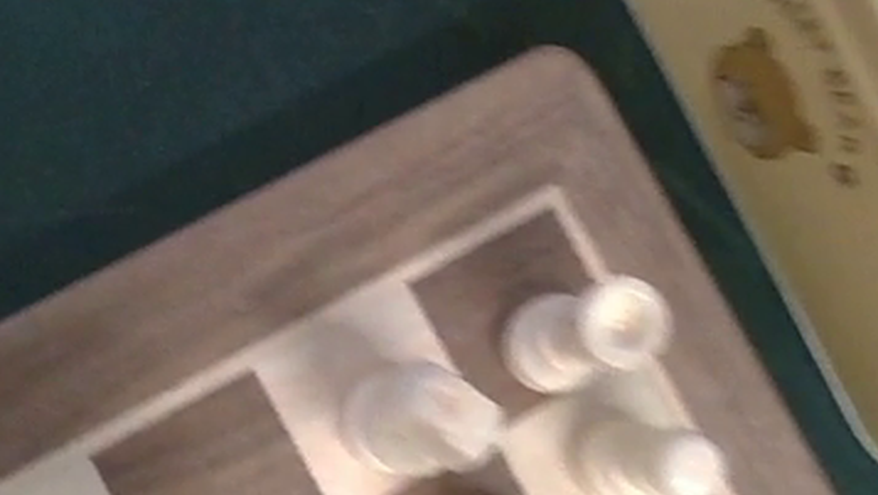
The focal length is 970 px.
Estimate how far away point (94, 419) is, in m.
0.158
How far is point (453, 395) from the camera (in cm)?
12.8
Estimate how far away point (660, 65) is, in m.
0.207
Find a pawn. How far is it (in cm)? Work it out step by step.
Location: (564, 341)
Opposite edges: (574, 296), (599, 373)
Size in pixels = sqrt((599 - 574)^2 + (373 - 296)^2) = 81 px
Actual size: about 1.2 cm
Distance from the camera = focal length * actual size / size in pixels = 970 * 1.2 / 81 = 14.4 cm
